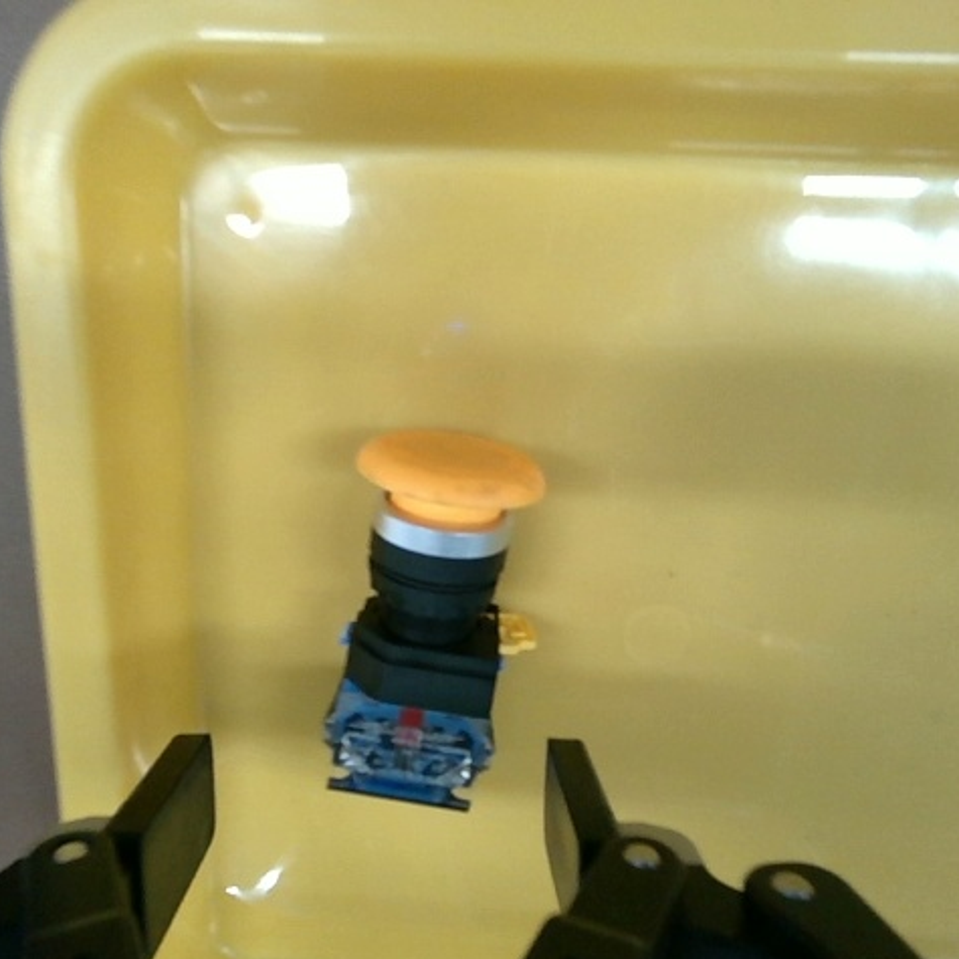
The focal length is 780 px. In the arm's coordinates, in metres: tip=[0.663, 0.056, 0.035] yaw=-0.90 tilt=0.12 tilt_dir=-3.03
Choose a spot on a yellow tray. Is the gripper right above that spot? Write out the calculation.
Yellow tray: at (733, 257)
Going straight down, the gripper lands at: (386, 760)
Offset right in the picture ≈ 0.075 m
Offset up in the picture ≈ 0.105 m
Picture right, in the arm's axes = (cos(yaw), sin(yaw)) = (cos(-0.90), sin(-0.90)) = (0.622, -0.783)
Picture up, in the arm's axes = (-sin(yaw), cos(yaw)) = (0.783, 0.622)
Move = offset right * picture right + offset up * picture up = 0.075 * (0.622, -0.783) + 0.105 * (0.783, 0.622) = (0.129, 0.007) m
New position = tip + move = (0.663, 0.056) + (0.129, 0.007) = (0.792, 0.063) m
Distance to move = sqrt(0.129^2 + 0.007^2) = 0.129 m
Lined up (within 0.02 m)? 0.129 >= 0.02, so no
